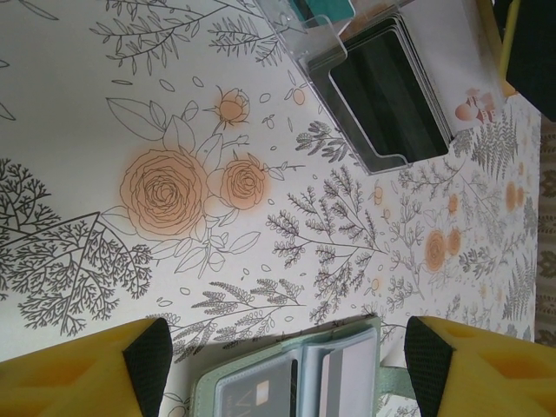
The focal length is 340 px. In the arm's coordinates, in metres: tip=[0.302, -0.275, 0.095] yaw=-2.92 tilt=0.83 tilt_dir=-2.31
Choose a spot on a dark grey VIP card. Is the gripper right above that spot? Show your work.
Dark grey VIP card: at (265, 393)
Spot straight below the gripper: (170, 284)
Error right in the image ≈ 0.046 m
Error up in the image ≈ -0.064 m
Image right, in the arm's axes = (cos(yaw), sin(yaw)) = (cos(-2.92), sin(-2.92)) = (-0.976, -0.220)
Image up, in the arm's axes = (-sin(yaw), cos(yaw)) = (0.220, -0.976)
Move = error right · image right + error up · image up = 0.046 · (-0.976, -0.220) + (-0.064) · (0.220, -0.976) = (-0.059, 0.052) m
Goal = tip + move = (0.302, -0.275) + (-0.059, 0.052) = (0.243, -0.223) m
Distance to move = √((-0.059)² + 0.052²) = 0.079 m
Lined up (within 0.02 m)? 0.079 ≥ 0.02, so no
